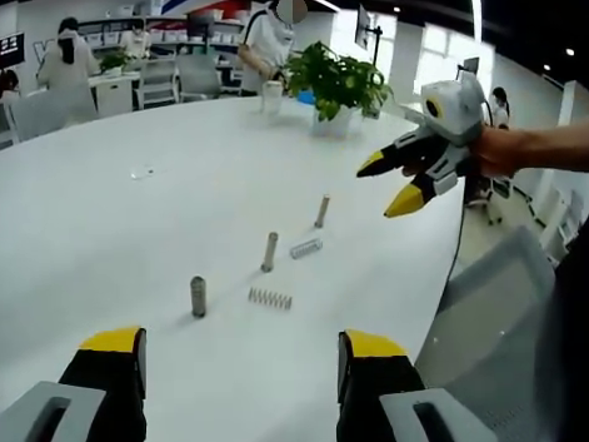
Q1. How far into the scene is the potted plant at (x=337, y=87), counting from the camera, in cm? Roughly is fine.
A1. 78 centimetres

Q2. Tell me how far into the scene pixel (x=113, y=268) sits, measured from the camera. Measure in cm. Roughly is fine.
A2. 28 centimetres

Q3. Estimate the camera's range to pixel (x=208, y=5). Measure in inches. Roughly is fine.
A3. 166 inches

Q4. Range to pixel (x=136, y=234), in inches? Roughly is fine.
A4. 14 inches

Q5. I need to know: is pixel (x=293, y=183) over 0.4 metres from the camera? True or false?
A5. true

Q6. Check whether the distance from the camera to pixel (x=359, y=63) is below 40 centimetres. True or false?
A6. false

